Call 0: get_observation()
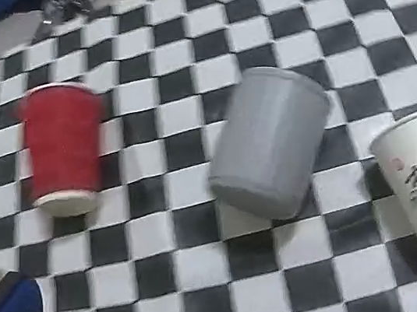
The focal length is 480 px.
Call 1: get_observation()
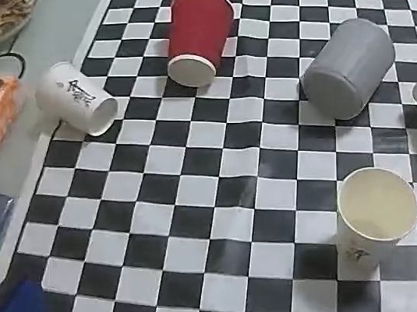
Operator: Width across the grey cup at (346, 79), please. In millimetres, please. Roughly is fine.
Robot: 79 millimeters
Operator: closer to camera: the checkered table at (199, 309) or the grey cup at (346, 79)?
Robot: the checkered table
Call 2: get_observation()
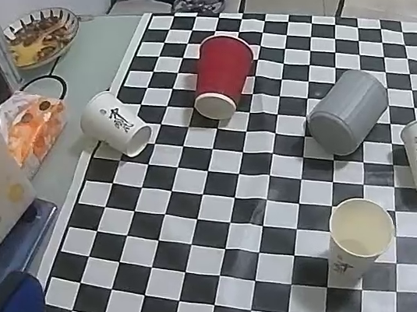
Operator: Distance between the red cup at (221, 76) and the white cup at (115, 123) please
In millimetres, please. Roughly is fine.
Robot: 170 millimeters
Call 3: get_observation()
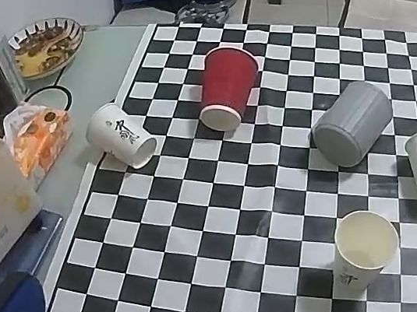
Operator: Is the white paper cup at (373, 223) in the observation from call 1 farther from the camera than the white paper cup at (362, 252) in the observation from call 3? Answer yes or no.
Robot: no
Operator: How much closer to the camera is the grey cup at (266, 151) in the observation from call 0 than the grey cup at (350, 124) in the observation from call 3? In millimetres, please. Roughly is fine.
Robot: 280 millimeters
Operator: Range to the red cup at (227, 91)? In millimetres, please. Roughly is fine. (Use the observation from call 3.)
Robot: 710 millimeters
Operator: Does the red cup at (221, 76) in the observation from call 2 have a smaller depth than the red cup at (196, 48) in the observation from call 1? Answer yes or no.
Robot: no
